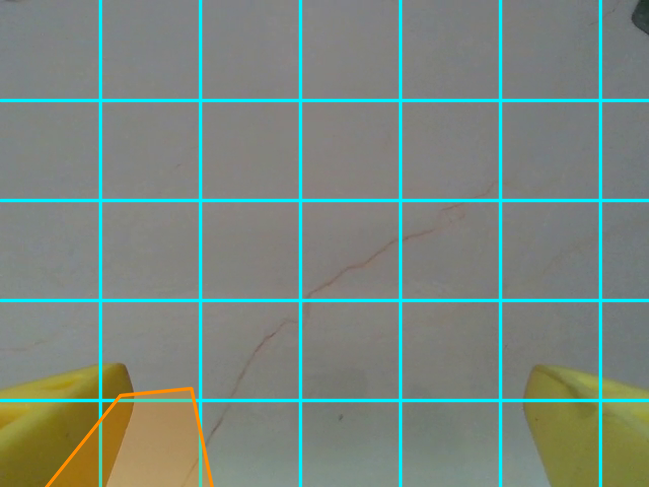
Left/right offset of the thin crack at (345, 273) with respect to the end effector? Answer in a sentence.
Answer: Laterally, the thin crack at (345, 273) lies away from the gripper tips by 0.008 metres to the right.
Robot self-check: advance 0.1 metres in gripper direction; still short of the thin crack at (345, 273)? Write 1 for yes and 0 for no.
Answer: 0
